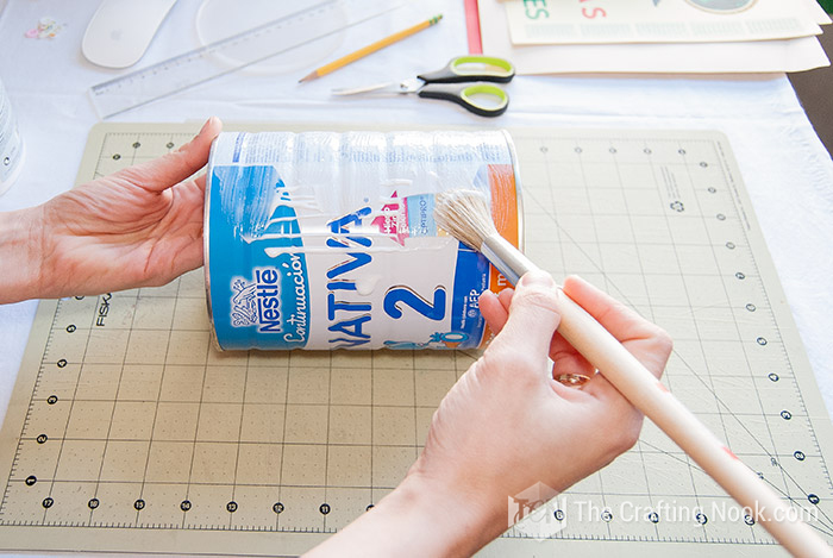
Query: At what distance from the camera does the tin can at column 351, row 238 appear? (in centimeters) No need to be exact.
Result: Maybe 56 centimeters.
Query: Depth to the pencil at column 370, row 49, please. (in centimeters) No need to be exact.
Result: It's 77 centimeters away.
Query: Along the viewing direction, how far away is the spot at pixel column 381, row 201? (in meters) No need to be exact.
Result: 0.57 meters.
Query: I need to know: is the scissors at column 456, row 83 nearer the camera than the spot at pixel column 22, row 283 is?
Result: No
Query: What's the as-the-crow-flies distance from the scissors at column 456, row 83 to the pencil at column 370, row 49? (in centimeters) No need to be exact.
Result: Around 8 centimeters, point to point.
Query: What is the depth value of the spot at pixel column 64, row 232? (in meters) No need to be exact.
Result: Close to 0.62 meters.
